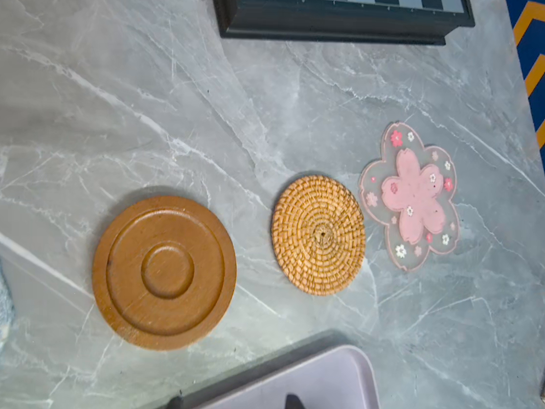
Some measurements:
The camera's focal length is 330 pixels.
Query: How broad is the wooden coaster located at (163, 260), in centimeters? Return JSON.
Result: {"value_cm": 10.7}
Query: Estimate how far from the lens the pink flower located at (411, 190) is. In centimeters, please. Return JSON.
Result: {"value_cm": 37.2}
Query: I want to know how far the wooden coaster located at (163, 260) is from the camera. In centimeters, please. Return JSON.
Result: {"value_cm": 25.4}
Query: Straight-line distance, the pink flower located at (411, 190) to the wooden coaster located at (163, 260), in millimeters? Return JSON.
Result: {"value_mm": 287}
